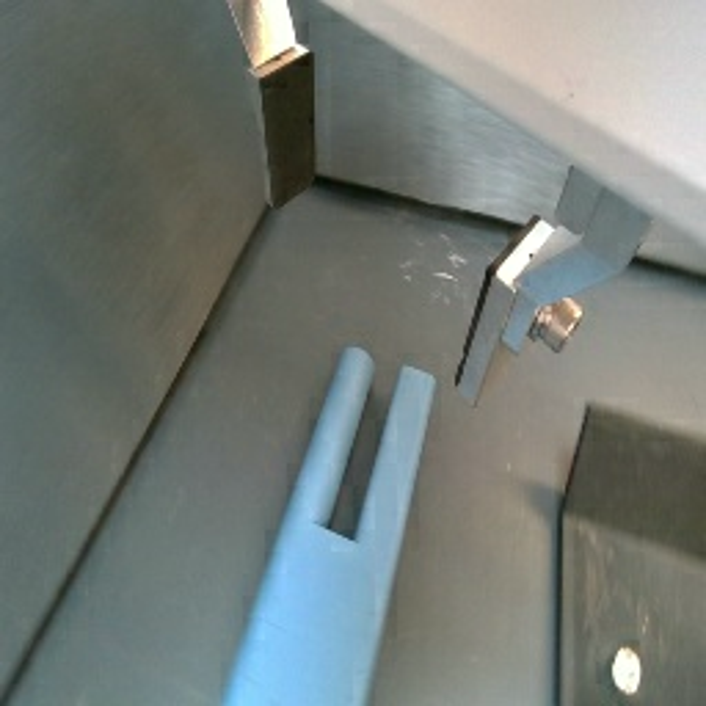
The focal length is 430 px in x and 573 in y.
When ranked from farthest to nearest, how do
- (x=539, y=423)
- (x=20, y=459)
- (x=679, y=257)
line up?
1. (x=679, y=257)
2. (x=539, y=423)
3. (x=20, y=459)

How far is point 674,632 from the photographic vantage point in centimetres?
17.6

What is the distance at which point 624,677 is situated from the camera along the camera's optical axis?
164 millimetres

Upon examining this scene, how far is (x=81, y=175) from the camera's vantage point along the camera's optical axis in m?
0.218

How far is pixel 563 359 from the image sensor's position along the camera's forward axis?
0.249 metres

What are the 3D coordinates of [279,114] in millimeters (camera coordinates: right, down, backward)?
(-22, -61, -146)

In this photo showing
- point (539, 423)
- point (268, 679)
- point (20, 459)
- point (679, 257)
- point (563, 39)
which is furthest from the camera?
point (679, 257)

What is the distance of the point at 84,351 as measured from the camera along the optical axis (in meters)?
0.207

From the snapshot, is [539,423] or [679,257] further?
[679,257]

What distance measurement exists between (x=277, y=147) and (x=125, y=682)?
6.74 inches

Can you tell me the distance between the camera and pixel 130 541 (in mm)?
203

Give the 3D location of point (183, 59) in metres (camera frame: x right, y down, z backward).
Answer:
(-0.103, -0.142, -0.273)

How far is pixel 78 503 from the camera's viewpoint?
196 mm

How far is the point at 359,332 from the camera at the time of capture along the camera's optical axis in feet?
0.856

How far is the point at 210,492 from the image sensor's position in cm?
21.4

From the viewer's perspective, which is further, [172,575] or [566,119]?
[172,575]

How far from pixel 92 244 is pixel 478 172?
0.237 metres

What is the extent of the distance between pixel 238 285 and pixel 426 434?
0.457 feet

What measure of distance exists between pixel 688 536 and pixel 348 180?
24.9 centimetres

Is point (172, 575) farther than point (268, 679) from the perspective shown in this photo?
Yes

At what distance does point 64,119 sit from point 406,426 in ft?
0.679

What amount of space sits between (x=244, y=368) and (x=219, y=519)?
6.8 centimetres

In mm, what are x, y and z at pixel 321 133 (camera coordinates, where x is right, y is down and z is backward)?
(-17, -122, -316)
